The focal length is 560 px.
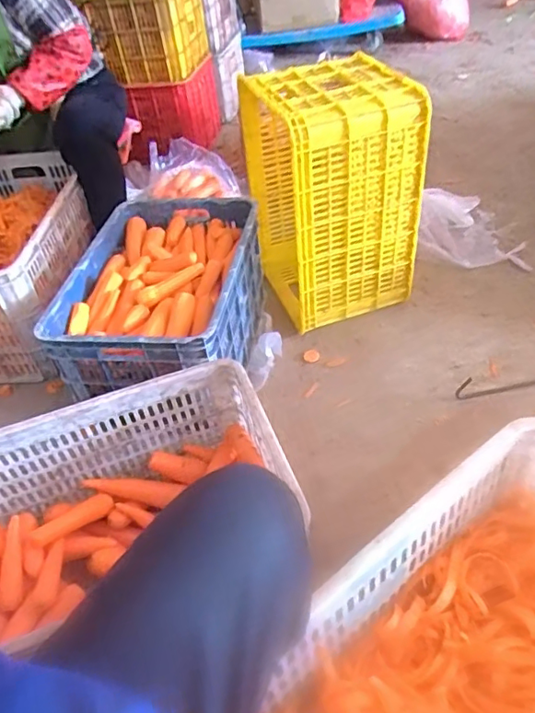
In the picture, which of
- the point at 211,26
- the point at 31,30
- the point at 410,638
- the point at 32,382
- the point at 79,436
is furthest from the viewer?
the point at 211,26

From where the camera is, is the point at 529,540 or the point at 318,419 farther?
the point at 318,419

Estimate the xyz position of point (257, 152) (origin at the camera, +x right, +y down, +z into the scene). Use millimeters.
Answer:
(-26, -520, 1419)

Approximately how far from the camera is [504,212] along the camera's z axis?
1709mm

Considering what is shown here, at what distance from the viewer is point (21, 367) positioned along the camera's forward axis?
132.3 cm

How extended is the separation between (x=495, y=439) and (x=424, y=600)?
0.735 ft

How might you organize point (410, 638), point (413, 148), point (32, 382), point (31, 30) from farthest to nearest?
point (31, 30), point (32, 382), point (413, 148), point (410, 638)

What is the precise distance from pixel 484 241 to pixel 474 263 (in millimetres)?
101

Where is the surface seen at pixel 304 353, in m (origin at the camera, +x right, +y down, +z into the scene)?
(0.088, -0.007, 1.329)

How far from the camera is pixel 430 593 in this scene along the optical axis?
716mm

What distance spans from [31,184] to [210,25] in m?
1.010

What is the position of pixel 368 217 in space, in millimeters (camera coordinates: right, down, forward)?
(222, -306, 1225)

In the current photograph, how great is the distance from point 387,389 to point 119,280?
2.096 ft

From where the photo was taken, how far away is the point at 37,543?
922 mm

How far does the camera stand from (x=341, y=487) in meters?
1.042

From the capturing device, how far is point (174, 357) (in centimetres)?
103.7

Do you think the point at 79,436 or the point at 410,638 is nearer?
the point at 410,638

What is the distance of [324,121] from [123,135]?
95.6 centimetres

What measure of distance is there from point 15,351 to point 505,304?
119.8cm

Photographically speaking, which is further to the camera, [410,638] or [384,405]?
[384,405]

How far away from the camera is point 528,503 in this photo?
793 millimetres

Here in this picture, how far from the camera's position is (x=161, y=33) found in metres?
1.733

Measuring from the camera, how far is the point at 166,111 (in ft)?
6.449
